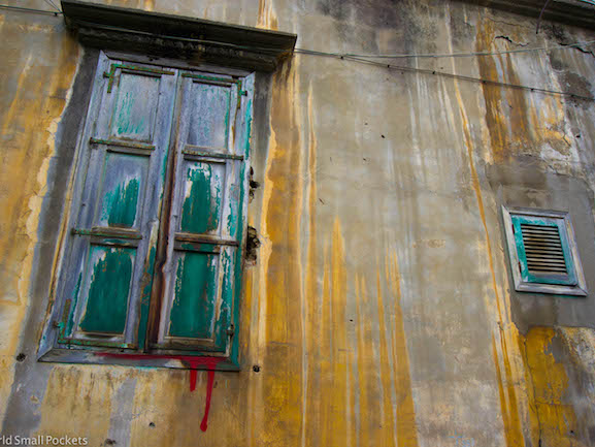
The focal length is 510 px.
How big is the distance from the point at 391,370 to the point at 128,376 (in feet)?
5.52

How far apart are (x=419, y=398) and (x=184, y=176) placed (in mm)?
2198

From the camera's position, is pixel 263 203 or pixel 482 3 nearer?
pixel 263 203

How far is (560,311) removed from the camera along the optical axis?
12.5 feet

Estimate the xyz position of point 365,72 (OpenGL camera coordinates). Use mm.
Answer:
(572, 1268, -4311)

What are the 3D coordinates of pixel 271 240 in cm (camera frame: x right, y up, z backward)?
(-18, -12, -358)

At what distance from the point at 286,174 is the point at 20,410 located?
89.2 inches

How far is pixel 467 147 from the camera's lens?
4.23 m

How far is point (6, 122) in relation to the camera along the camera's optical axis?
355 cm

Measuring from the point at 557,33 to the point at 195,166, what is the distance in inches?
149

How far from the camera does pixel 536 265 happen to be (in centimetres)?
394

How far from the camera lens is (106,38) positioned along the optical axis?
3.83m

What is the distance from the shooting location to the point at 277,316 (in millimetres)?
3392

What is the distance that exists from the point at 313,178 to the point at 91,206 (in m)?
1.59

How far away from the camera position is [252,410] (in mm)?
3131

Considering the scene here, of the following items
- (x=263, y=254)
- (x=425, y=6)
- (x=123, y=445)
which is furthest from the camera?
(x=425, y=6)

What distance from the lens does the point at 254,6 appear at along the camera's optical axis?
4.28 m

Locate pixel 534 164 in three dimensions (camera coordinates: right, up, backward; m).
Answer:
(1.98, 0.49, -4.30)

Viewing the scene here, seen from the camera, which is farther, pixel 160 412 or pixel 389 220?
pixel 389 220

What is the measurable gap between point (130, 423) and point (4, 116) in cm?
230

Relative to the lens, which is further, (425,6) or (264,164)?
(425,6)

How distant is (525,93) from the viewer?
15.1 feet

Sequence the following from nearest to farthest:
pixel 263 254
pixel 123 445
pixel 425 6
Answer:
pixel 123 445, pixel 263 254, pixel 425 6
